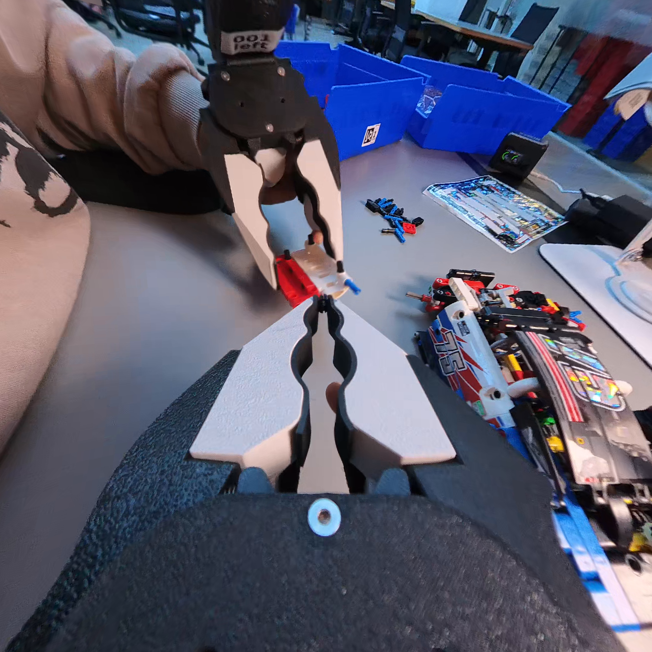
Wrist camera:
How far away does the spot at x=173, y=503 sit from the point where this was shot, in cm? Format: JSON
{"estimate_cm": 5.5}
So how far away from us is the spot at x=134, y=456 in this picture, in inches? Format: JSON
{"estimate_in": 2.5}
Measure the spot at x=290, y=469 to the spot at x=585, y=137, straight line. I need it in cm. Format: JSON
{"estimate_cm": 552.2}
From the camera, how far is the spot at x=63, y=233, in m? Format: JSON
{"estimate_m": 0.214}
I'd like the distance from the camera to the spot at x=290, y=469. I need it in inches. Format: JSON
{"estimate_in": 6.5}
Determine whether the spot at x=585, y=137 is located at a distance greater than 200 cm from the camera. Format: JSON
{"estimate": true}
